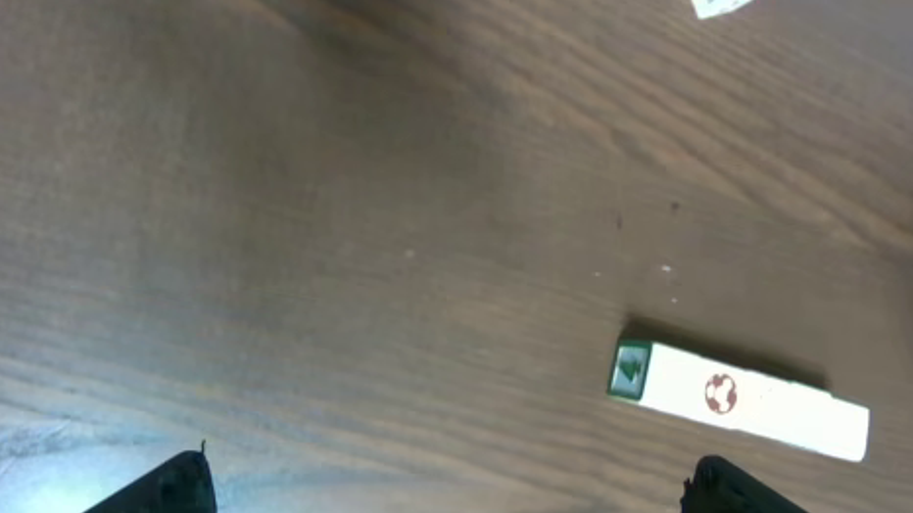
How wide must the gripper open to fit around the whitish block located at column 714, row 392 (metres)? Roughly is fine. -> 0.03
